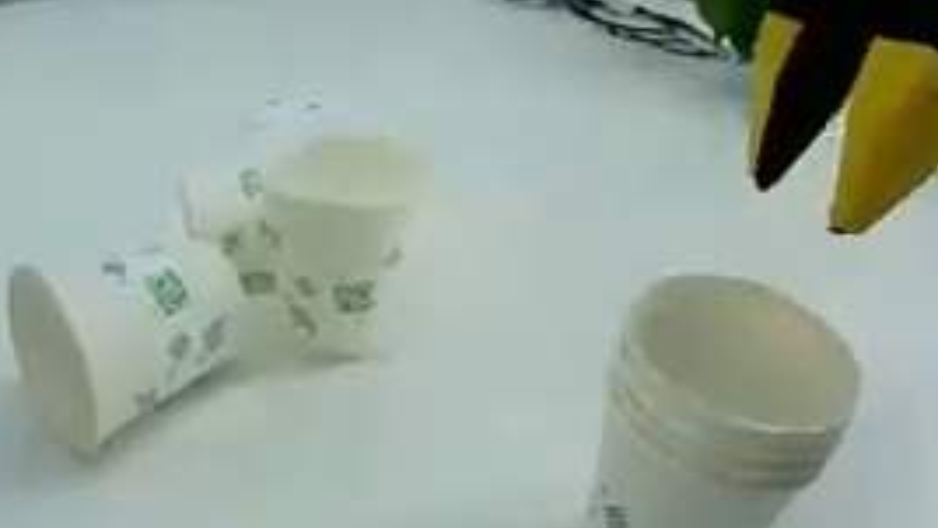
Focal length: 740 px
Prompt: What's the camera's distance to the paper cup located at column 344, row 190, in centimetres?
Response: 30.8 cm

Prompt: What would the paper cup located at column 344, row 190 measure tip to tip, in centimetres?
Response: 9.8 cm

